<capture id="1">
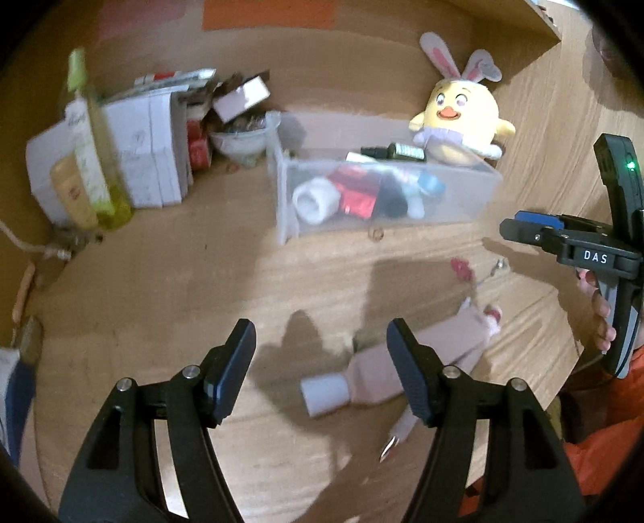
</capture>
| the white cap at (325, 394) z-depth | 11.7 cm |
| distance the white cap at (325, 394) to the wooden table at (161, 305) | 13.9 cm |
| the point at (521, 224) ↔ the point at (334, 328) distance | 17.5 cm |
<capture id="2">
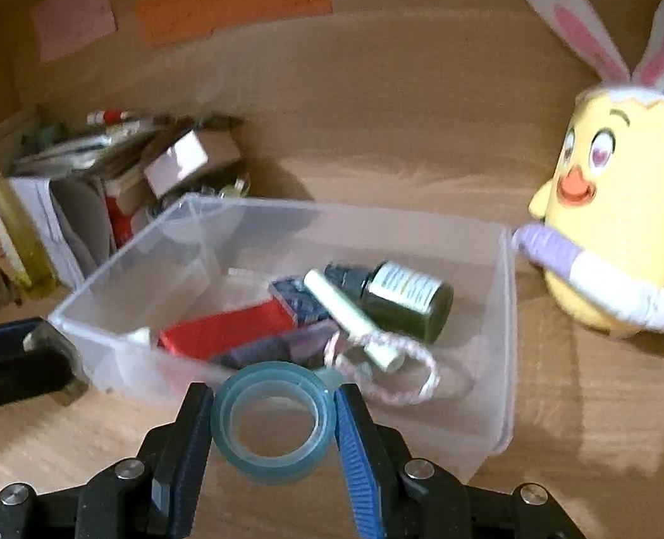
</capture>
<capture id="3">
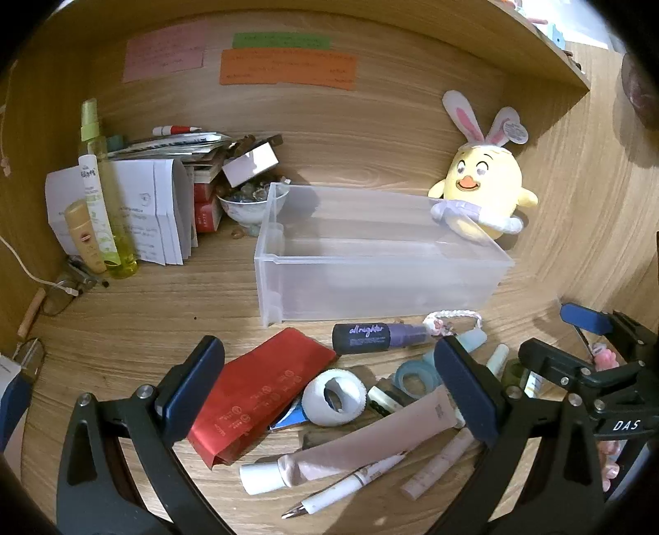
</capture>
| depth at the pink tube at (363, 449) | 12.6 cm |
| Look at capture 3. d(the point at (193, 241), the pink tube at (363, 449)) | 30.5 cm |
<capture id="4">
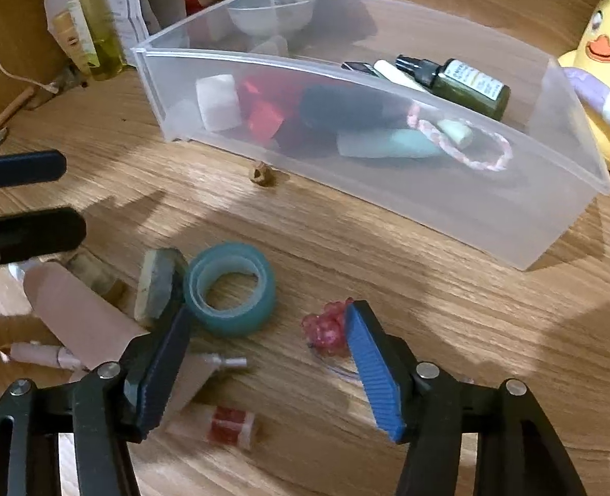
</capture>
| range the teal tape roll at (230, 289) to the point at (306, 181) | 7.8 cm |
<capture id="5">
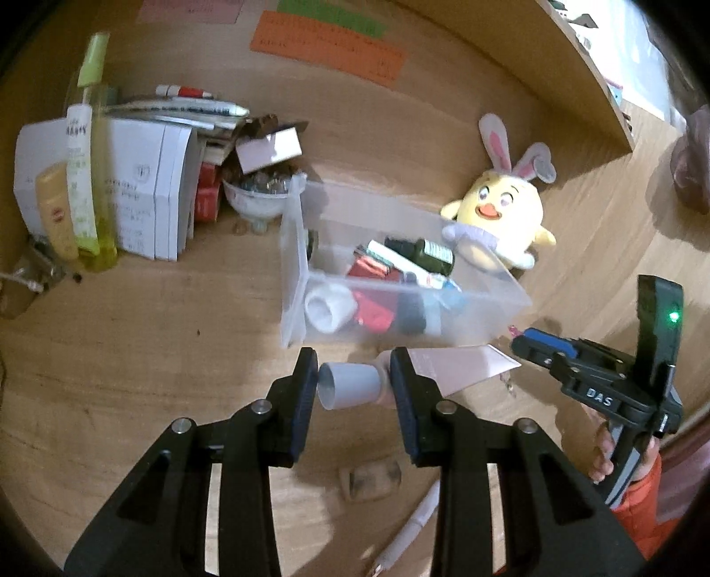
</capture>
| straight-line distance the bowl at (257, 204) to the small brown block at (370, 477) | 28.1 cm |
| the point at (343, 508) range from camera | 12.8 cm |
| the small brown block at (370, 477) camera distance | 14.1 cm |
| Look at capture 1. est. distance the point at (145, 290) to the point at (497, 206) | 47.3 cm |
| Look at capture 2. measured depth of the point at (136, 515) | 5.7 cm |
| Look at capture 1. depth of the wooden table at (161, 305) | 16.2 cm |
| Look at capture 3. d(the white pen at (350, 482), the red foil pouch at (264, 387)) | 8.7 cm |
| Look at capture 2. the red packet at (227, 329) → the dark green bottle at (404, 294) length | 12.0 cm |
